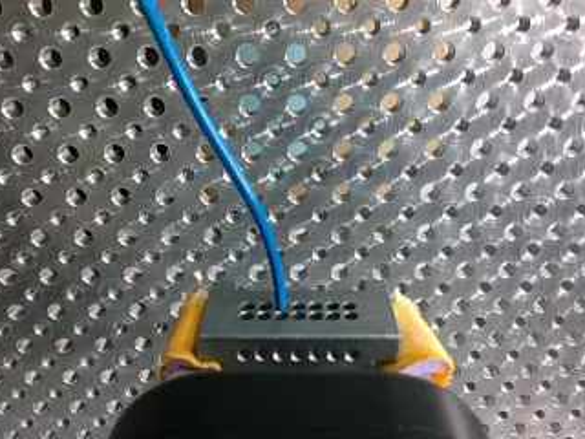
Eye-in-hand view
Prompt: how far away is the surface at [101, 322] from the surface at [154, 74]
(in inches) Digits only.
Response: 5.0

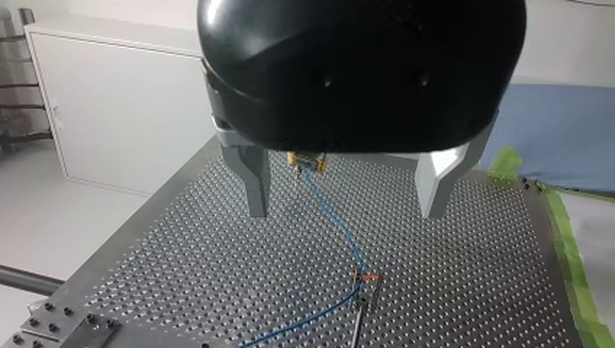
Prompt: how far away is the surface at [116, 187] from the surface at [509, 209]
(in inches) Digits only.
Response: 68.6

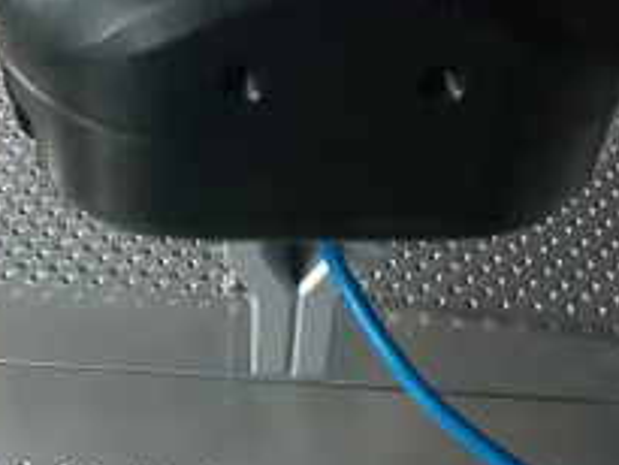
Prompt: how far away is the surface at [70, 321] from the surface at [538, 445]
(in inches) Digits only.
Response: 11.2

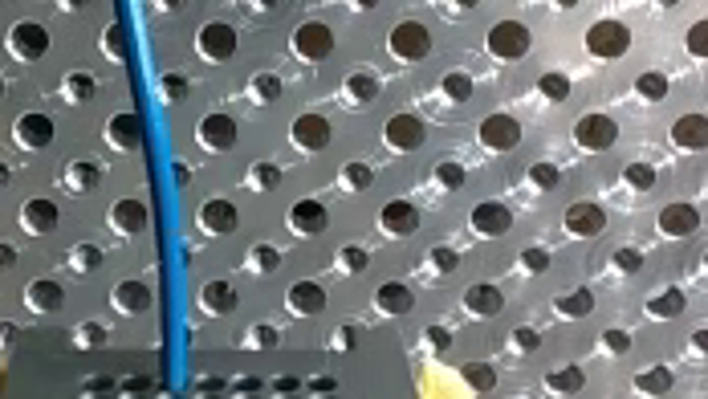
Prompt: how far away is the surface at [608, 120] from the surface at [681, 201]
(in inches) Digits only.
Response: 1.0

